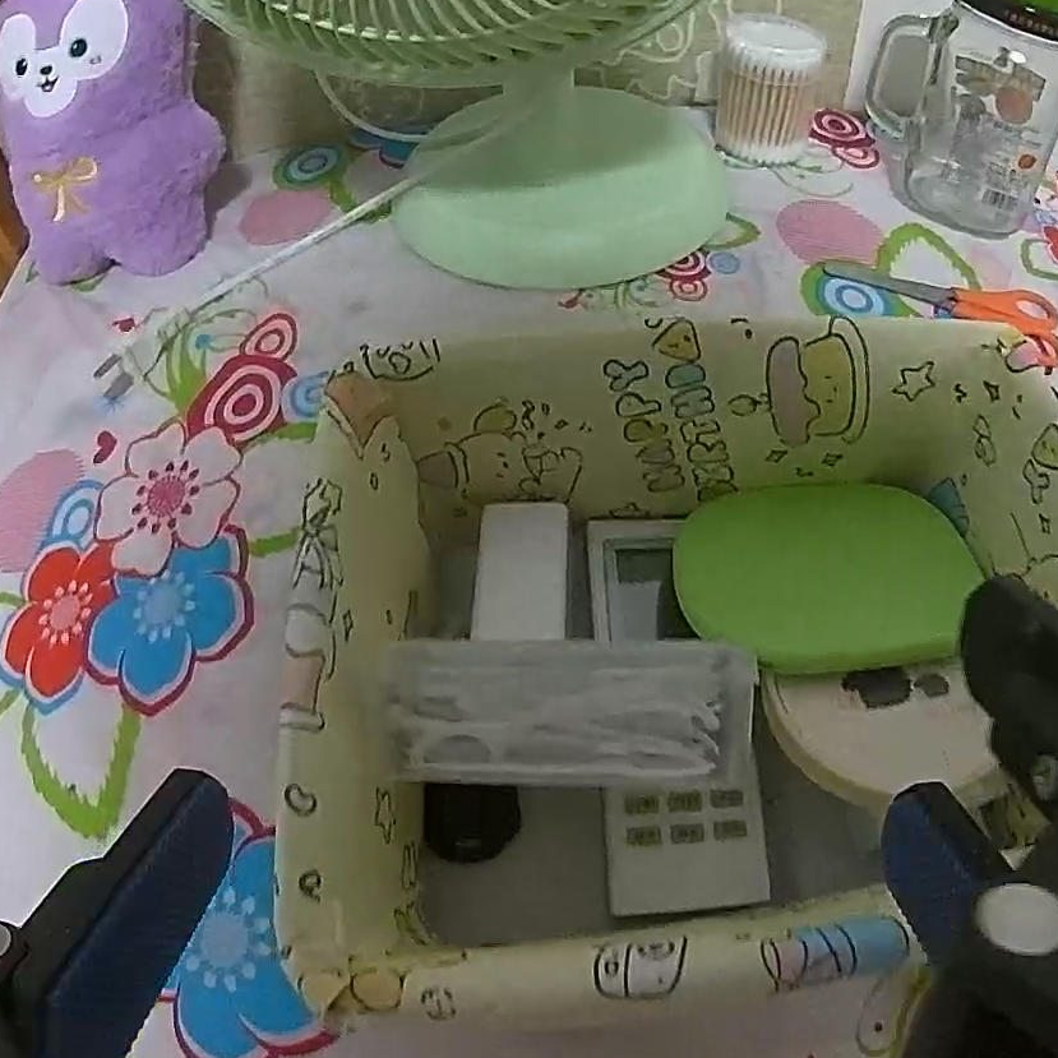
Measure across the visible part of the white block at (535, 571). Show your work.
Actual size ≈ 2.6 cm
Opposite edges: (476, 570), (570, 573)
Size in the image = sqrt((570 - 476)^2 + (573 - 570)^2) = 94 px
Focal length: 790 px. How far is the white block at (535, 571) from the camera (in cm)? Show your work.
Distance = focal length * actual size / size in the image = 790 * 2.6 / 94 = 21.9 cm
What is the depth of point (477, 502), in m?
0.241
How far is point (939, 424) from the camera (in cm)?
21.9
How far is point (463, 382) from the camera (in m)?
0.199
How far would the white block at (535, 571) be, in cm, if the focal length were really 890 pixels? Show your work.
Distance = focal length * actual size / size in the image = 890 * 2.6 / 94 = 24.6 cm
